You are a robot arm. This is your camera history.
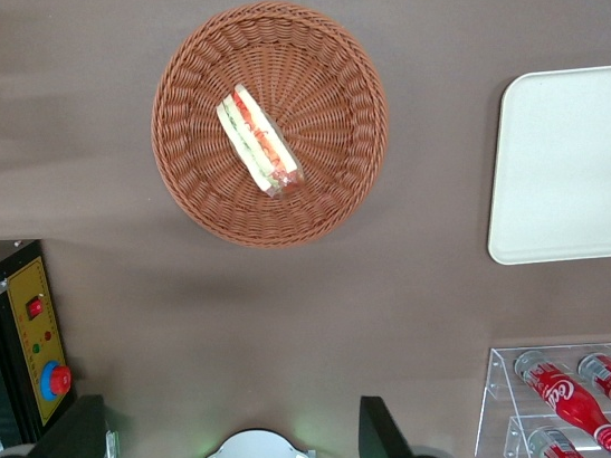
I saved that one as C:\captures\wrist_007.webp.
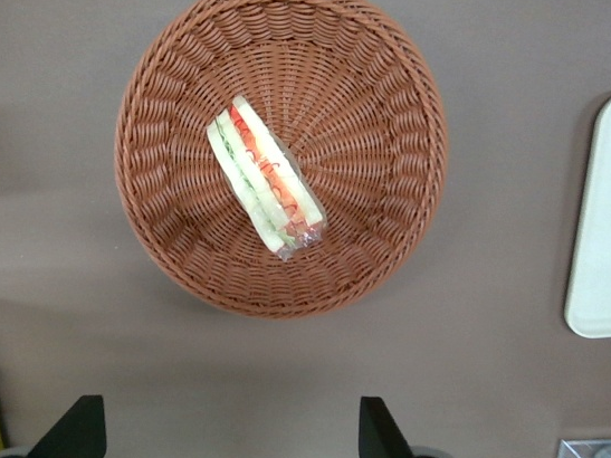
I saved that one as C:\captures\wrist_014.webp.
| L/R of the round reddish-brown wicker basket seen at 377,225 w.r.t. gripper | right |
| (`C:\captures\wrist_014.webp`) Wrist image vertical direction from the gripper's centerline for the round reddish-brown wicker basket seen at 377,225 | up |
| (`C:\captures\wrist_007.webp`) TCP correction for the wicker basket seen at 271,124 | right: 1.9 centimeters, up: 15.7 centimeters |
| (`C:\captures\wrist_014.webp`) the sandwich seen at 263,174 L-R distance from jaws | right: 0.9 centimeters |
